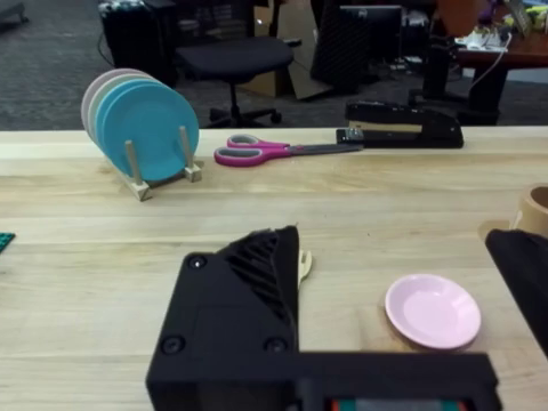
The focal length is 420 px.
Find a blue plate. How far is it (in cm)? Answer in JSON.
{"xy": [145, 115], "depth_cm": 48.3}
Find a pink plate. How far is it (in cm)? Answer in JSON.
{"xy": [432, 308], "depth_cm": 36.3}
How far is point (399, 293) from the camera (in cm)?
37.1
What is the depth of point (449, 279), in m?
0.399
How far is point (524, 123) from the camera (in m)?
2.445
